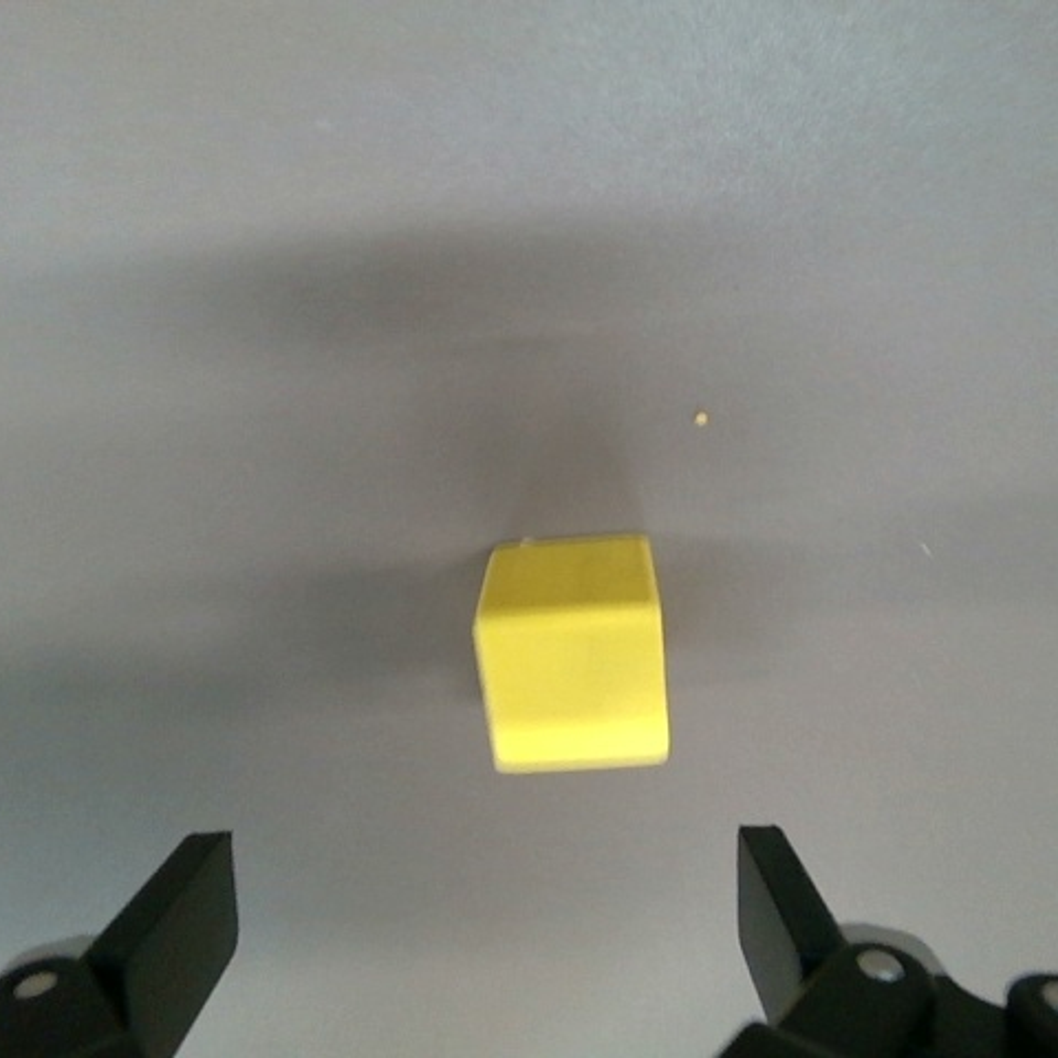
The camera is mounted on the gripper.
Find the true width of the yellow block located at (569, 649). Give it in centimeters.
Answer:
4.9cm
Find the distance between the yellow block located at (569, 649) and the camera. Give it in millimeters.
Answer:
225mm
